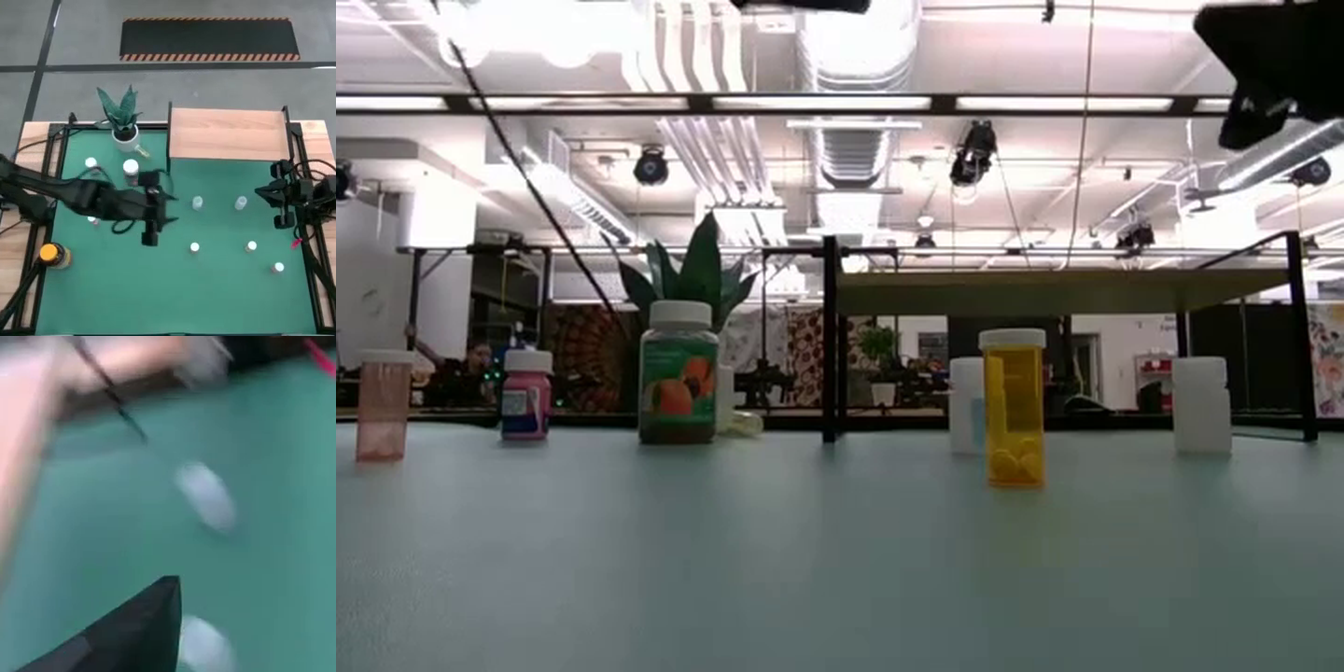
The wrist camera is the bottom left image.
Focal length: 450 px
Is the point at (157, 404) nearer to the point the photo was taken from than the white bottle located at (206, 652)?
no
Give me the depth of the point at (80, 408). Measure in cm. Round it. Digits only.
65
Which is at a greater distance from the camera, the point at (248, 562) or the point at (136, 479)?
point at (136, 479)
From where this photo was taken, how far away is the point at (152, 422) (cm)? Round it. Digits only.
59
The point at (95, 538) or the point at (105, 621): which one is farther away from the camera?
point at (95, 538)
